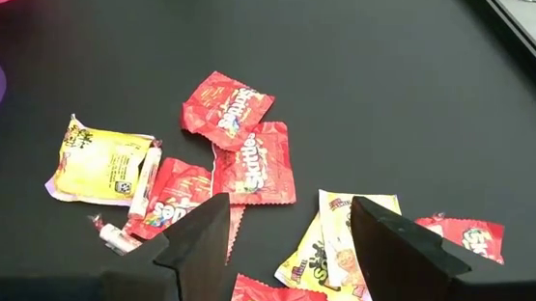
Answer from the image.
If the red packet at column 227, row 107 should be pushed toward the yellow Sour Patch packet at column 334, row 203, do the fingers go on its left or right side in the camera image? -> left
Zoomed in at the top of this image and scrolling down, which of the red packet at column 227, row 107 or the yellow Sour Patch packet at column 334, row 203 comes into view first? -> the red packet
